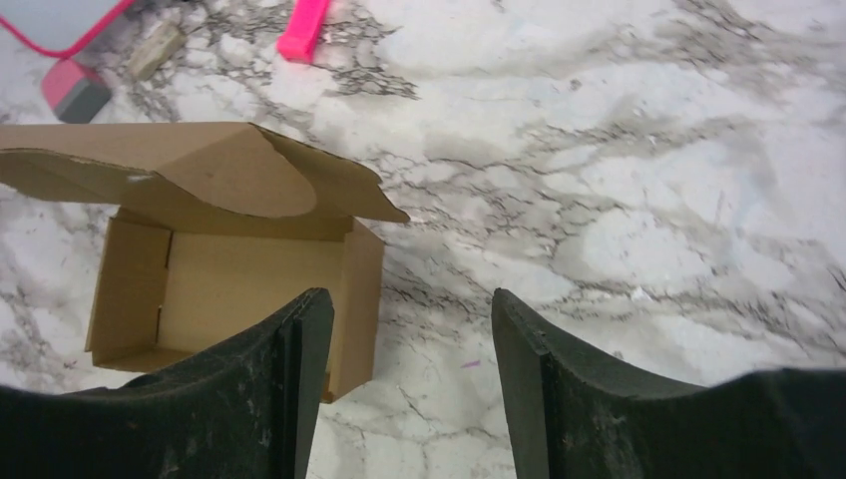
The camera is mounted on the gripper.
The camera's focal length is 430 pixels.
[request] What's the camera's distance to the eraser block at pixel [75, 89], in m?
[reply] 0.360m.
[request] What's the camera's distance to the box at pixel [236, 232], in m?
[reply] 0.314m.
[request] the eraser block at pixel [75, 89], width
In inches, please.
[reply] 2.1in.
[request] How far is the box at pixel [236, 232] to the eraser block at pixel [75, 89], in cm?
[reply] 20.4cm.
